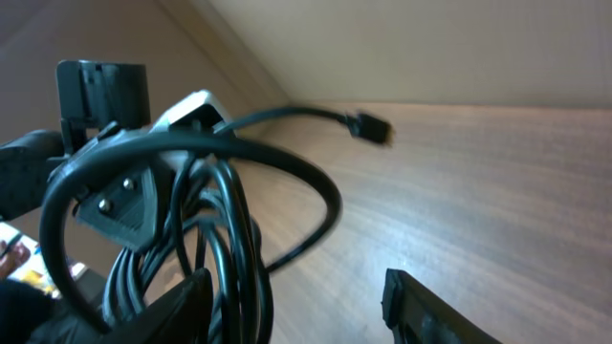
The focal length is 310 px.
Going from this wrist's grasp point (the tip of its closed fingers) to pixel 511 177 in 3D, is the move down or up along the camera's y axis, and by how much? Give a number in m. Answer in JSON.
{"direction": "up", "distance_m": 0.027}

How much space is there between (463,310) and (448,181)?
180 mm

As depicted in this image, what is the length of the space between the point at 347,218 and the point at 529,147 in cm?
27.1

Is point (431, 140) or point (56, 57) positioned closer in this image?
point (431, 140)

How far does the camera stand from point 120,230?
19.3 centimetres

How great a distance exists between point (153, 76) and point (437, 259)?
2.698ft

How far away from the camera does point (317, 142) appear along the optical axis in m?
0.746

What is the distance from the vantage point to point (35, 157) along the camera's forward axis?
0.260m

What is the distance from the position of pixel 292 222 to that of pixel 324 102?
396mm

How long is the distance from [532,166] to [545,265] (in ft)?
0.423

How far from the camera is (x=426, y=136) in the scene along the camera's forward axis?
1.726 ft

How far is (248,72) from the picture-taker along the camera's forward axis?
37.45 inches

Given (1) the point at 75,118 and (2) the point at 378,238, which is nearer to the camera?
(1) the point at 75,118

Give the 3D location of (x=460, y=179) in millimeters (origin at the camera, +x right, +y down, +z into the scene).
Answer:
(219, 11, 429)

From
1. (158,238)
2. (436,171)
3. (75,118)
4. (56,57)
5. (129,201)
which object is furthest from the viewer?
(56,57)

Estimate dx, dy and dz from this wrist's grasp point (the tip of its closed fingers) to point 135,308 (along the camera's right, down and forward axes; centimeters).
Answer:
(-9.2, 4.0, 7.4)

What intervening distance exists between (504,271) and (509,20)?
0.284 m

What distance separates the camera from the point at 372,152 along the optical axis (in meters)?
0.592

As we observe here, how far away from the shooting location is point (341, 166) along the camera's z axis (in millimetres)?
623

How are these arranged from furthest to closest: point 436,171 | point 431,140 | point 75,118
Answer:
point 431,140 > point 436,171 > point 75,118

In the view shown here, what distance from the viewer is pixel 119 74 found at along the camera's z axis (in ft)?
0.854

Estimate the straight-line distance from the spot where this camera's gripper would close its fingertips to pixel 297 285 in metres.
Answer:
0.423

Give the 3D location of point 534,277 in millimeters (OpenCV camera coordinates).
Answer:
(228, 105, 302)

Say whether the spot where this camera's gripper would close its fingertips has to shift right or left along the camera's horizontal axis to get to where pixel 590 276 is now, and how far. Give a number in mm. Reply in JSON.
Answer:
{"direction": "right", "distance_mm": 259}

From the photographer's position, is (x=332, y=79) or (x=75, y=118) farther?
(x=332, y=79)

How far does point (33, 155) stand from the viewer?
259mm

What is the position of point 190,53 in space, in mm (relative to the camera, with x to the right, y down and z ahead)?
(-316, -333, 869)
